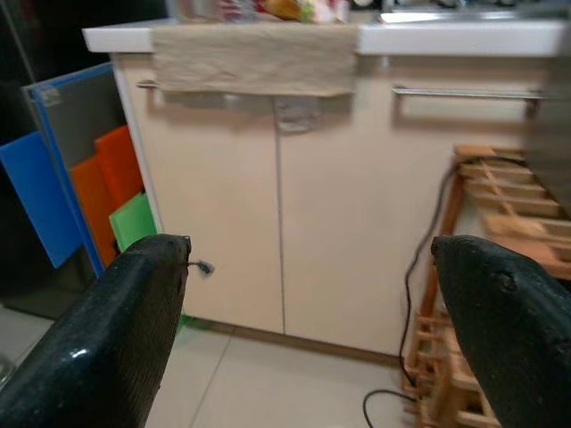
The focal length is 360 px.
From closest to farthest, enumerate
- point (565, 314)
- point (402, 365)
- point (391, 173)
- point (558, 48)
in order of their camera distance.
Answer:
point (565, 314), point (558, 48), point (391, 173), point (402, 365)

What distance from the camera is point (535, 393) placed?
63 millimetres

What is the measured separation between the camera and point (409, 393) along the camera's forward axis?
0.831 m

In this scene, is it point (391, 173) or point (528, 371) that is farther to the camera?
point (391, 173)

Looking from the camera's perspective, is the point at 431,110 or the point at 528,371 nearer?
the point at 528,371

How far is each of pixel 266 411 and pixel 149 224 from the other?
517 mm

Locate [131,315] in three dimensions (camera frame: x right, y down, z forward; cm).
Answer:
(-2.7, 1.9, 6.4)

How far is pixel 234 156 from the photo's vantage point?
703mm

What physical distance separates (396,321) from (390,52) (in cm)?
54.2

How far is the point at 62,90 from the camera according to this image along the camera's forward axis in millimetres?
656

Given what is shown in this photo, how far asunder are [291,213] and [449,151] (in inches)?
12.17

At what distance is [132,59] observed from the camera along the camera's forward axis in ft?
2.176

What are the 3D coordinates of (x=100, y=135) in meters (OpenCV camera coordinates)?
(-0.371, -0.147, 0.733)

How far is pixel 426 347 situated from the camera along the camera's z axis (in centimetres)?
77.0

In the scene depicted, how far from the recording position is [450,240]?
0.096 meters

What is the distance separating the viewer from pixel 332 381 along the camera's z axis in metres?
0.890

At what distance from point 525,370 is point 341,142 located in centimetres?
57.2
